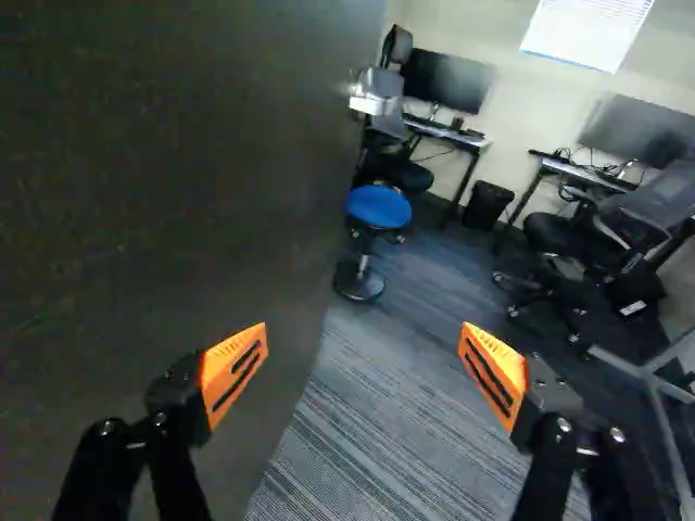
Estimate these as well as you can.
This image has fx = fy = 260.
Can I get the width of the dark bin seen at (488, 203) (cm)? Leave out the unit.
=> 31
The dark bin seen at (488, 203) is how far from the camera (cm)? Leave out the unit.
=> 242
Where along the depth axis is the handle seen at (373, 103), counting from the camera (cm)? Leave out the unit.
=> 42
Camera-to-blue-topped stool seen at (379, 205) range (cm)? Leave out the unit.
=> 120
